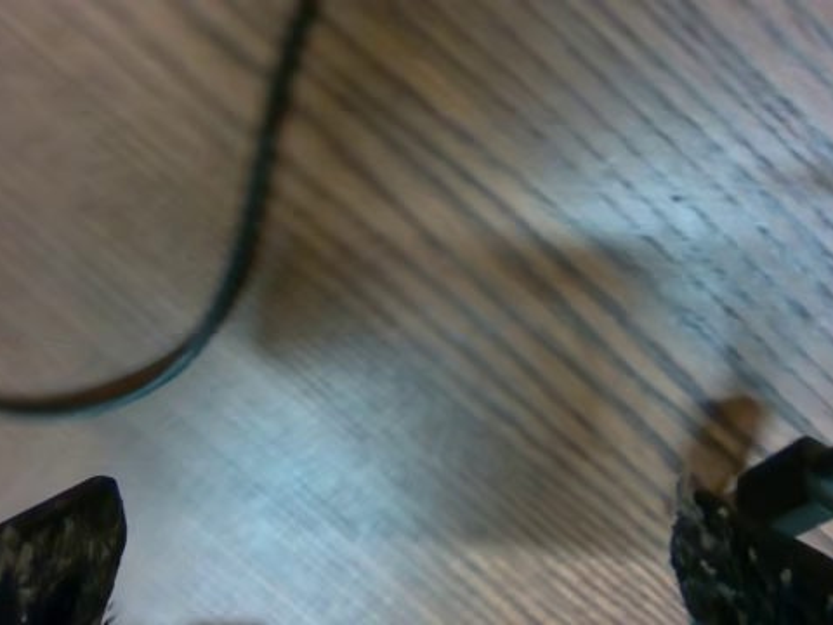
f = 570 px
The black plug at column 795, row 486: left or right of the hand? Hmm, right.
